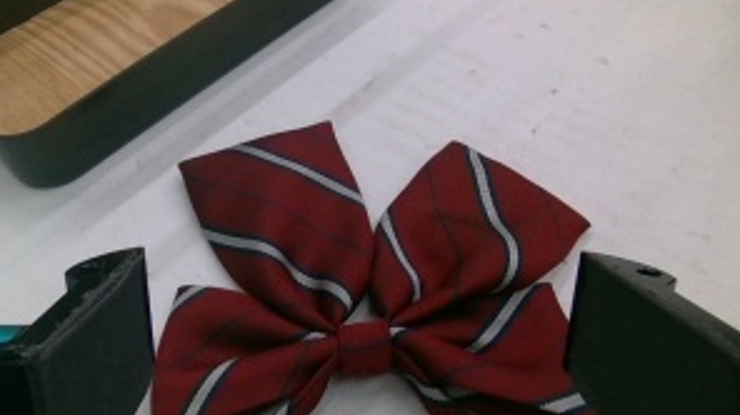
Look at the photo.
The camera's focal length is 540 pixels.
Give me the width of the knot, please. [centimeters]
1.4 centimetres

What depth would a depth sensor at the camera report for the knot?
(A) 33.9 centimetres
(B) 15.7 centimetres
B

